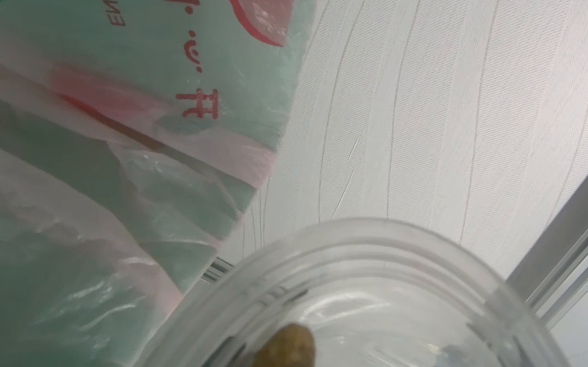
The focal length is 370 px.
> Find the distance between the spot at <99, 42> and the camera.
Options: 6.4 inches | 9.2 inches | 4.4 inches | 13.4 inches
6.4 inches
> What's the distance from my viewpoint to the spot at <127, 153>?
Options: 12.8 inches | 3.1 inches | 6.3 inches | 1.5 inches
6.3 inches
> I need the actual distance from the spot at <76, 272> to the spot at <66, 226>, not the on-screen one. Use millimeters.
15 millimeters
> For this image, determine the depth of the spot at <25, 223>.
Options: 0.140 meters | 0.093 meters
0.140 meters
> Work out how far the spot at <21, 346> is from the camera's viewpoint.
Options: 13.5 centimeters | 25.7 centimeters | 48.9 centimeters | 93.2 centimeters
13.5 centimeters
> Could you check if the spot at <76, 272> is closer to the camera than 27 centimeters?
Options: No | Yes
Yes
